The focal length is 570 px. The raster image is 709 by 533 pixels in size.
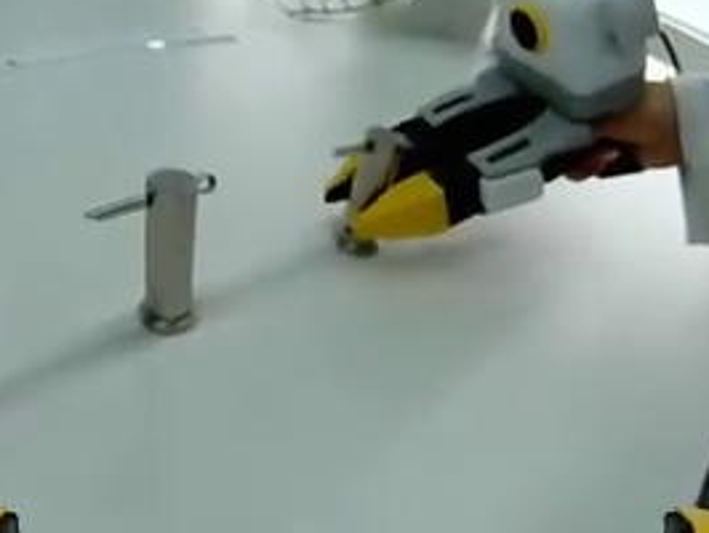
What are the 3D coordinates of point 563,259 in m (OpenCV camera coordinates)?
(0.134, -0.005, 0.346)

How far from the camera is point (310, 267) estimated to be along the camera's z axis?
0.279 meters

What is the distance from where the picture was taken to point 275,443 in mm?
192

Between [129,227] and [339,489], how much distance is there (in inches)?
6.77

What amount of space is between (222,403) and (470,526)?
10.0 cm

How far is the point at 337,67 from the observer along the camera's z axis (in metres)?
0.564

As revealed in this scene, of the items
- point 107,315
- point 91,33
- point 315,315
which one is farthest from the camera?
point 91,33

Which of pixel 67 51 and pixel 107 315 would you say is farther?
pixel 67 51

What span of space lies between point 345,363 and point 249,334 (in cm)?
4.2

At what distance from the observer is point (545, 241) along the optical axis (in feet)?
1.180

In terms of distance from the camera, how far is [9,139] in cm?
31.8

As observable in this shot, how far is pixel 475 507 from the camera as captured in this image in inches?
7.40

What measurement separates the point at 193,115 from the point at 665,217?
0.409m

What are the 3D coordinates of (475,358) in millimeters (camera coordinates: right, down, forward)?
(56, 42, 252)

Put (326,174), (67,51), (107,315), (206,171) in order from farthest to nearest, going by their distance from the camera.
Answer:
(67,51) > (326,174) > (206,171) > (107,315)

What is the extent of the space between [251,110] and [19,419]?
1.026 feet

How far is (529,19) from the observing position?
0.251 meters

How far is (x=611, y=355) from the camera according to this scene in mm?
277

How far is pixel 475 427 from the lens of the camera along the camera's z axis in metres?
0.219

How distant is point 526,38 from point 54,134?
29.8 cm

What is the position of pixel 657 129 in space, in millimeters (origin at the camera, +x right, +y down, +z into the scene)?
(169, -77, 277)

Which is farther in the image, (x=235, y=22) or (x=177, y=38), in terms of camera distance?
(x=235, y=22)

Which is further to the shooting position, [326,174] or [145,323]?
[326,174]
